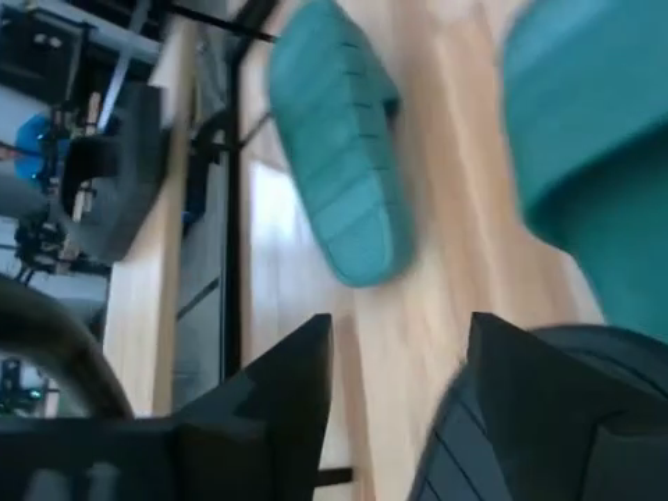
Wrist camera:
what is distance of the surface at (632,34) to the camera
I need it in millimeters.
about 165mm
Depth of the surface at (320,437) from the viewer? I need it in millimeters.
about 90mm
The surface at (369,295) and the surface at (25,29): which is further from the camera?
the surface at (25,29)
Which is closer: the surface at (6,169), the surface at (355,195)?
the surface at (355,195)
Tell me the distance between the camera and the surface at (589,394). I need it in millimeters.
about 62mm
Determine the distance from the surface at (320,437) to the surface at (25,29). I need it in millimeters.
about 4617mm
